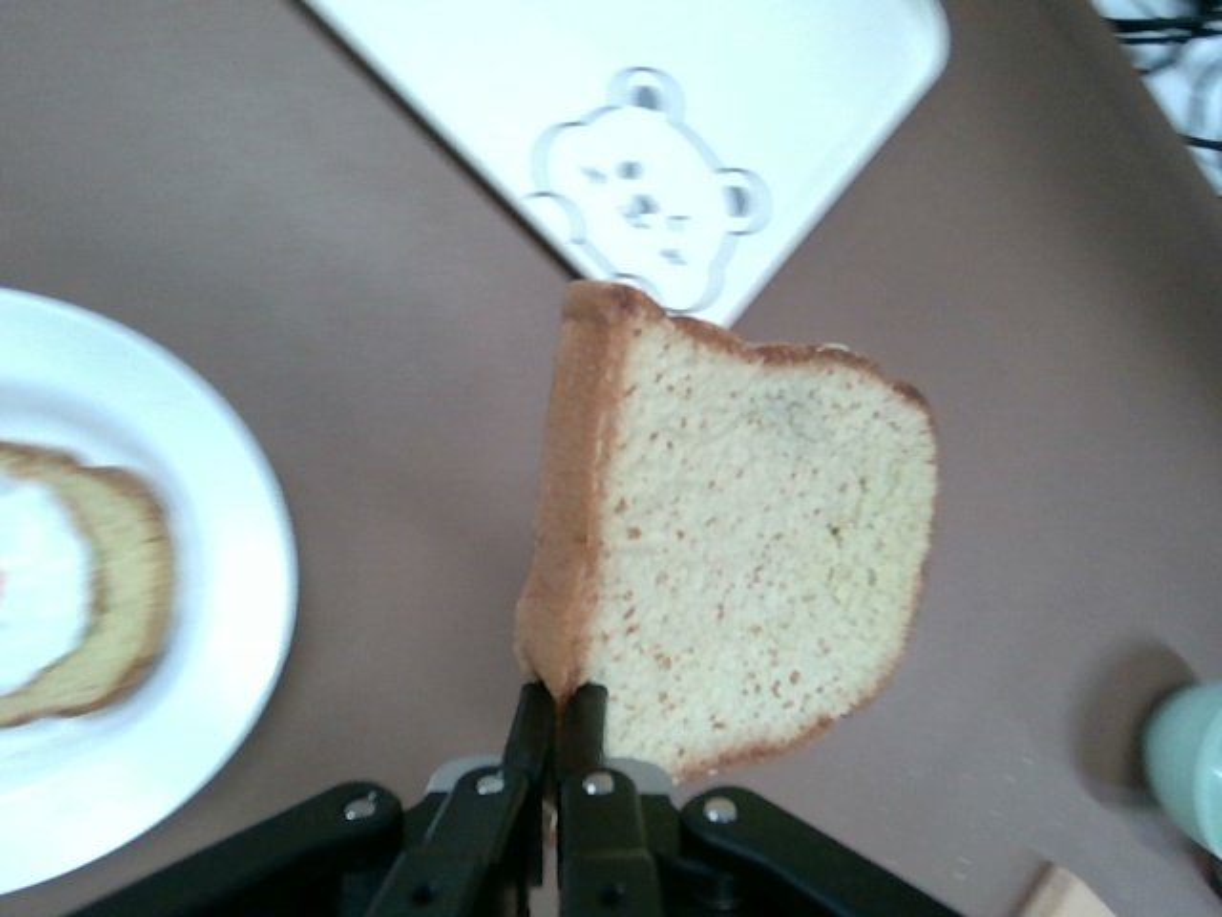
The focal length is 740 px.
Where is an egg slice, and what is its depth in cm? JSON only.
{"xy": [44, 549], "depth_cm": 28.3}
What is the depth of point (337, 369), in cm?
33.9
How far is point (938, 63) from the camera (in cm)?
43.9
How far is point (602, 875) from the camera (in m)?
0.09
